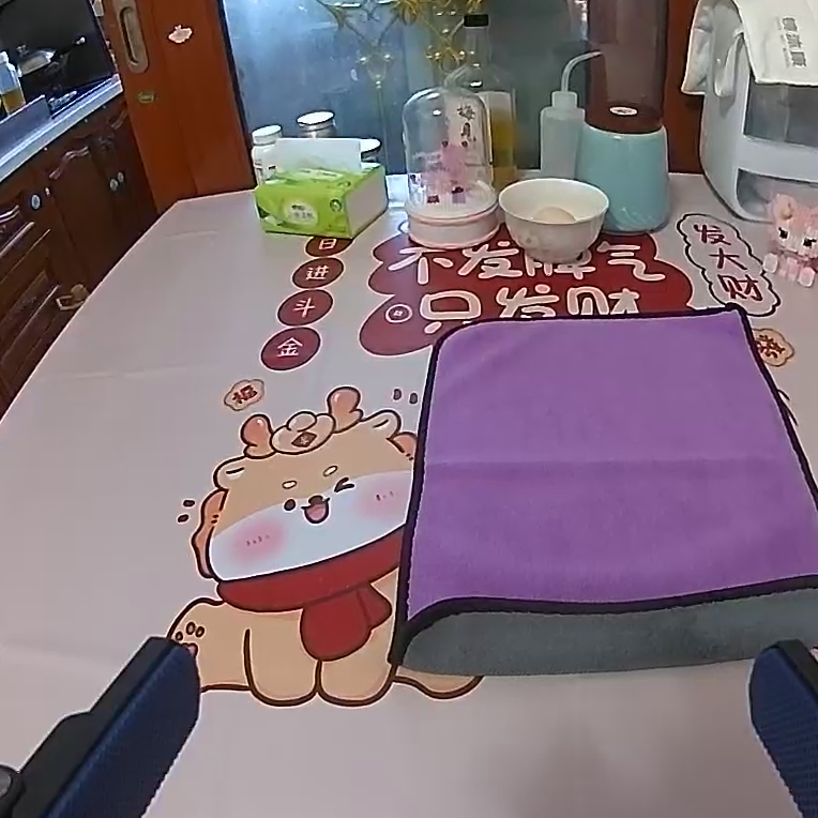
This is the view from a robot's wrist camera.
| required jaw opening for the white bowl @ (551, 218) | 9.5 cm |
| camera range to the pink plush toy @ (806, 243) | 60.3 cm |
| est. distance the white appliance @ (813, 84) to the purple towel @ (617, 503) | 52.5 cm |
